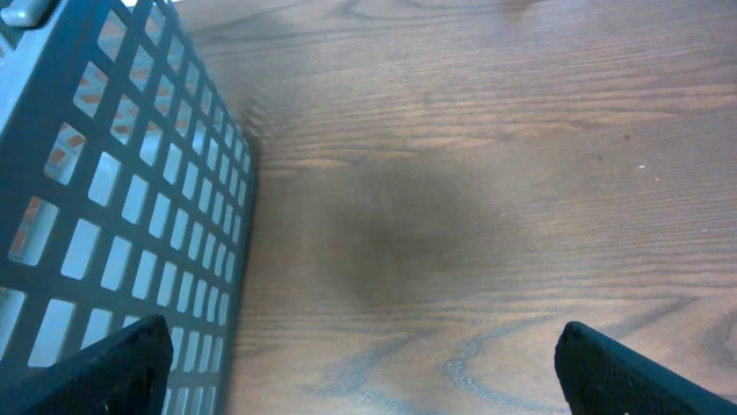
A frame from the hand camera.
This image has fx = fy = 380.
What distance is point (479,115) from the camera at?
41.7 cm.
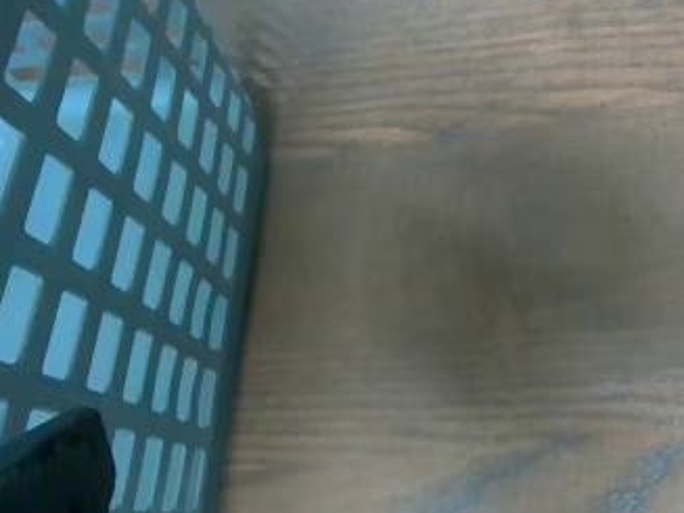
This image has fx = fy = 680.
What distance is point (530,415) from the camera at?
33.5 cm.
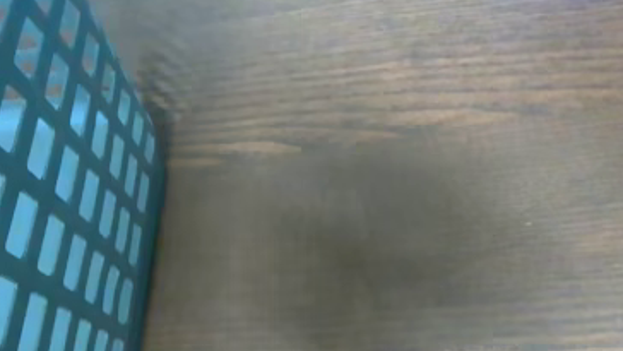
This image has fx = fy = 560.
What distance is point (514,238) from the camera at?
35.8 cm.
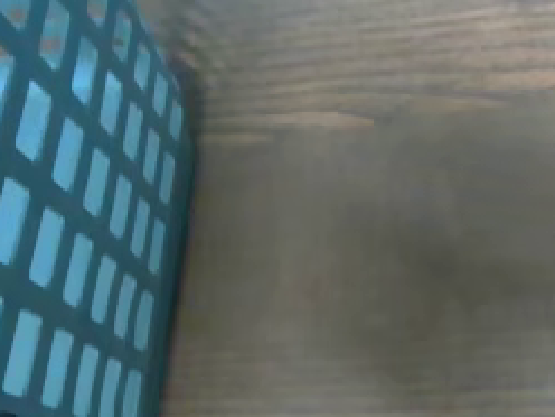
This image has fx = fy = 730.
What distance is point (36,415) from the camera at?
25.7 cm.
